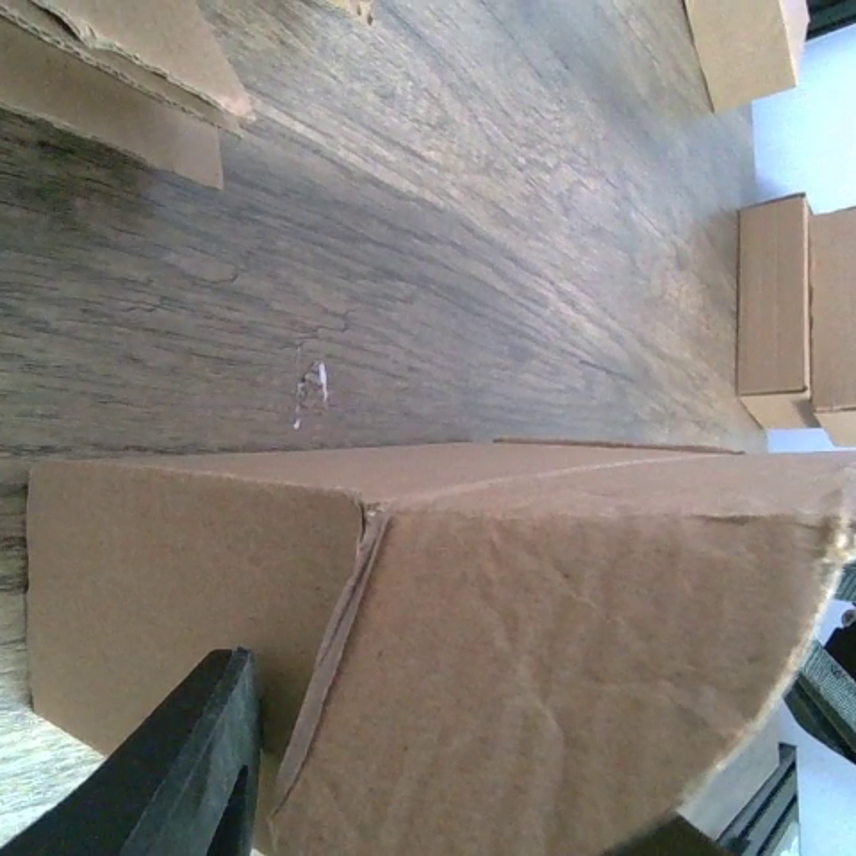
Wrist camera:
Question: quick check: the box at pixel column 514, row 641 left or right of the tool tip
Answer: right

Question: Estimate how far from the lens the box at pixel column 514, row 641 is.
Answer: ~7.0 cm

